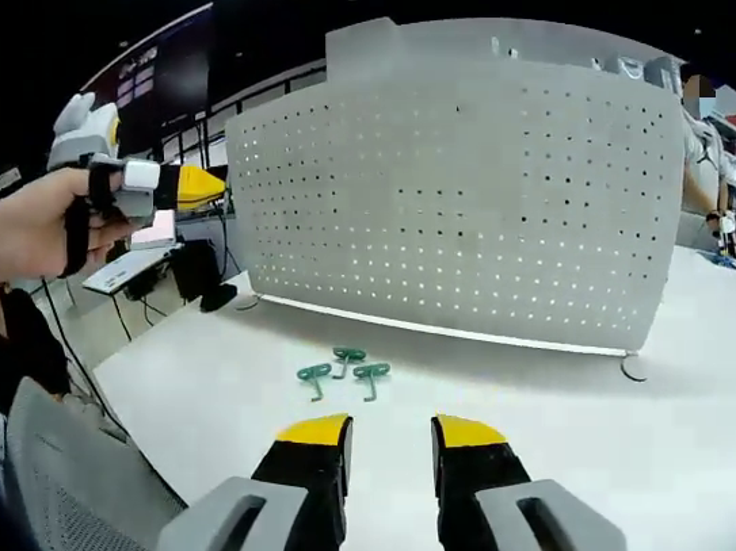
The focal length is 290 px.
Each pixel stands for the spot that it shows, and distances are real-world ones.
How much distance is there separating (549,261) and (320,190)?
330mm

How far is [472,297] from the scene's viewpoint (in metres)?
0.366

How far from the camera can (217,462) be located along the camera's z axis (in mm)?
223

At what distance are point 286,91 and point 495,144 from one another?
4.233 metres

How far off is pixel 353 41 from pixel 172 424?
3441mm

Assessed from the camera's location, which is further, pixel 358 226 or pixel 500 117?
pixel 358 226

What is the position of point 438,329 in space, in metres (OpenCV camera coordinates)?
(0.106, 0.082, 0.419)

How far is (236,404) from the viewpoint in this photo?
12.05 inches

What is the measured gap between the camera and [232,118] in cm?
43.8

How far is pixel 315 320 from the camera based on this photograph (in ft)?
1.571

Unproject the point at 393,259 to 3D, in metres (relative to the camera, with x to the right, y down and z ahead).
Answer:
(0.036, -0.023, 0.399)

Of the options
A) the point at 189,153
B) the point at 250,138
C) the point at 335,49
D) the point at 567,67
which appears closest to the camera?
the point at 567,67

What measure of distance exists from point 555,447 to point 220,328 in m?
0.542

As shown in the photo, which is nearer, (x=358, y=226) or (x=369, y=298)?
(x=358, y=226)

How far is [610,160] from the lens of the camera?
0.215m

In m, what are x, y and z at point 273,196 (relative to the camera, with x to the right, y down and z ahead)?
(-0.163, -0.134, 0.458)

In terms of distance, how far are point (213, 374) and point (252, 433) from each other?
14.1 cm

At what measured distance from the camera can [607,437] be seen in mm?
182

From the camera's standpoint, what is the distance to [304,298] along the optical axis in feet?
1.686

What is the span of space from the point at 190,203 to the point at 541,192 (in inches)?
14.14

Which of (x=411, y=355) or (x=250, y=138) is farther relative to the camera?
(x=250, y=138)

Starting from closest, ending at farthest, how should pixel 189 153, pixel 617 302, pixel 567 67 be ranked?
pixel 567 67, pixel 617 302, pixel 189 153

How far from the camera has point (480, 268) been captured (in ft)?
1.132
